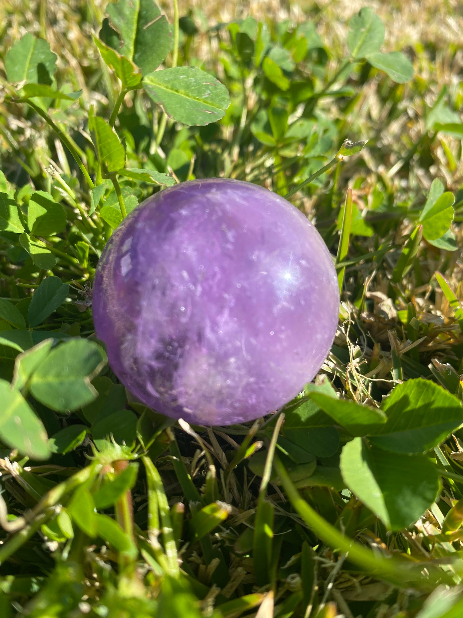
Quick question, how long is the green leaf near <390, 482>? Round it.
0.02 metres.
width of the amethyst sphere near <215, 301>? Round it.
0.04 metres.
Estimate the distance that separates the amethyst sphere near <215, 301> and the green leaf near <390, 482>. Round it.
0.05 metres.
